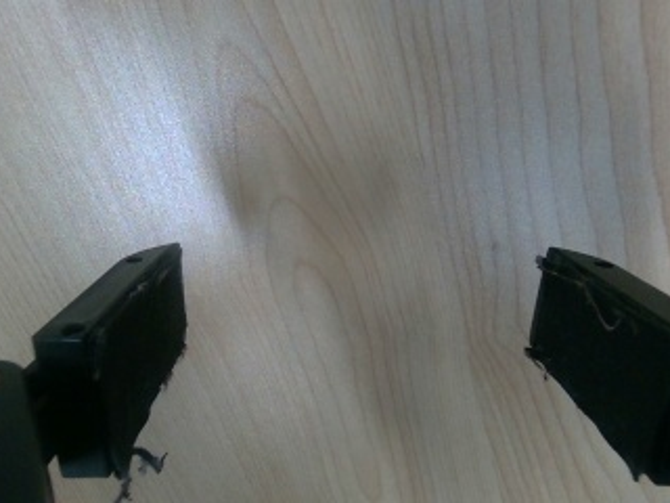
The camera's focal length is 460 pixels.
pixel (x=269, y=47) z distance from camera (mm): 120
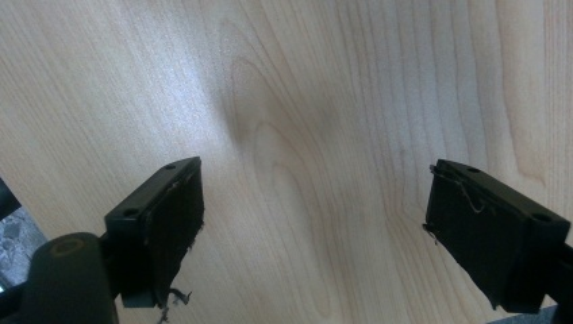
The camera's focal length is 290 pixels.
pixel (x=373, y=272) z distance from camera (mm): 166
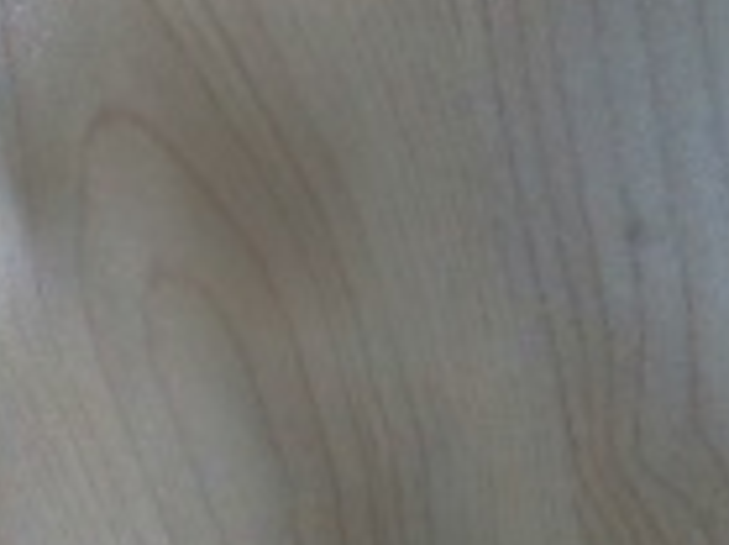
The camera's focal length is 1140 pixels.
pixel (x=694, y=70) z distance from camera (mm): 149
